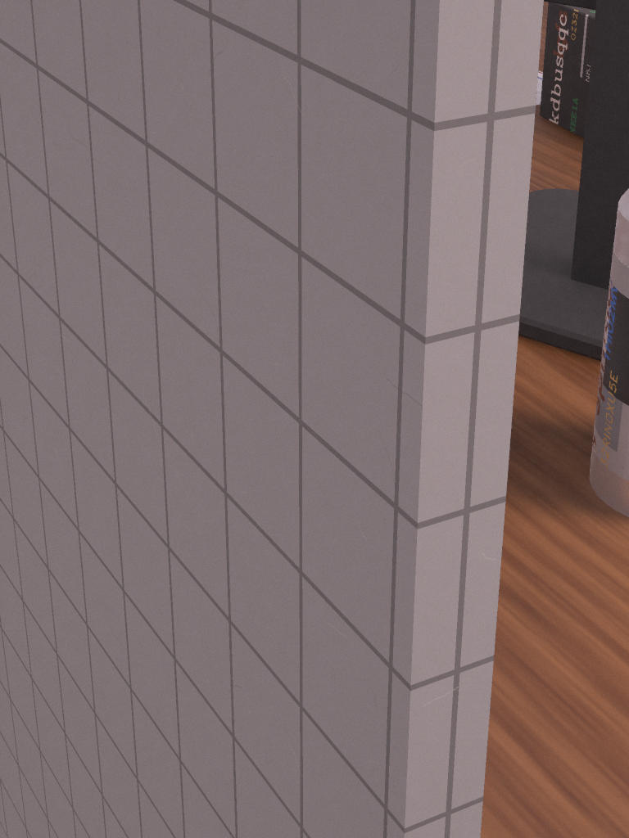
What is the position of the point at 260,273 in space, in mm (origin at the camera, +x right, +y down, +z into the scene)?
(-11, -30, 310)

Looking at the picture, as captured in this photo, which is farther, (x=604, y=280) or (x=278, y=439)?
(x=604, y=280)

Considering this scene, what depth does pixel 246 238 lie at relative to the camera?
1.022ft

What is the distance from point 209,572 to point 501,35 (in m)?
0.185

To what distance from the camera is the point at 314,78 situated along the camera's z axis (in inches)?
10.58

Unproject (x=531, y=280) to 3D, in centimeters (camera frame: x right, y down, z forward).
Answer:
(10.6, -6.8, 72.4)

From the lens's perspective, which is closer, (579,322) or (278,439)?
(278,439)

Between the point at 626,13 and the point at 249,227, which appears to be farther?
the point at 626,13

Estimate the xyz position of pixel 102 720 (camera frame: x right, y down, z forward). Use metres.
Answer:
(-0.073, 0.104, 0.511)

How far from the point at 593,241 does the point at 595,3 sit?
4.34 inches

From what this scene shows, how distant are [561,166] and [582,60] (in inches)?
3.15

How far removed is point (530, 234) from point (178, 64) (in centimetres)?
47.8

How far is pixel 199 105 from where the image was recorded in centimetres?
31.7

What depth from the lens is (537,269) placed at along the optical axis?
0.736m

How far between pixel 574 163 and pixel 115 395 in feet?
1.833

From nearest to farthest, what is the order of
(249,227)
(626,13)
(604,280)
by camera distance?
(249,227) → (626,13) → (604,280)

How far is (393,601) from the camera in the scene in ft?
0.953

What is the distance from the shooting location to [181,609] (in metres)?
0.407

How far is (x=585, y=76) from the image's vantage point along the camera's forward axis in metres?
0.933

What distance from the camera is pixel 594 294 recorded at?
2.328 feet

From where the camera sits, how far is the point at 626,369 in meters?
0.532

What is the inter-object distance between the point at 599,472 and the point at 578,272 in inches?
7.26

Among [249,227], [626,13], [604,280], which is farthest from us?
[604,280]
